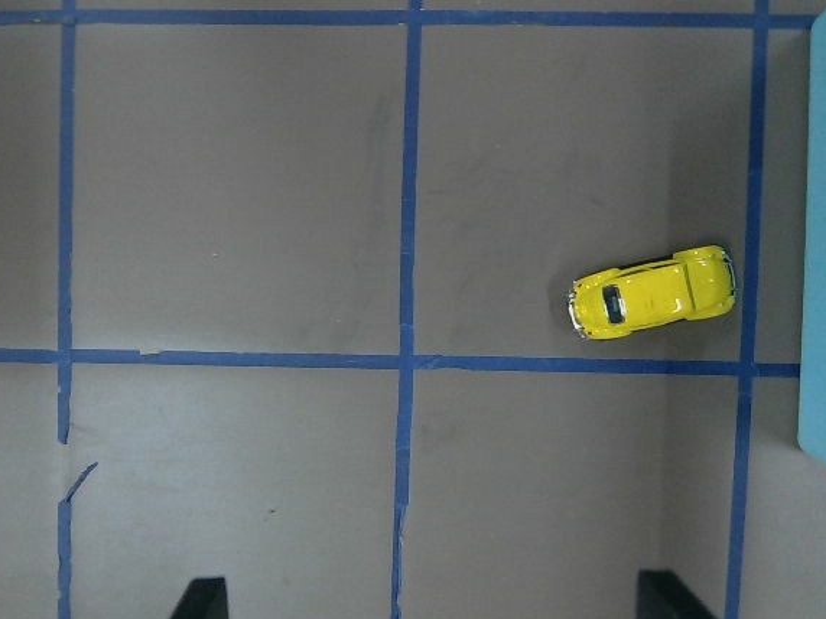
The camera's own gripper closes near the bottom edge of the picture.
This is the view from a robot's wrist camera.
Operator: What's the left-right, up-down, front-back correction to get the jaws on the yellow beetle car at (688, 284)?
a: right 18.9 centimetres / up 7.2 centimetres / forward 28.3 centimetres
b: left 18.9 centimetres / down 7.2 centimetres / forward 28.3 centimetres
c: right 18.9 centimetres / down 7.2 centimetres / forward 28.3 centimetres
d: left 18.9 centimetres / up 7.2 centimetres / forward 28.3 centimetres
Robot: a
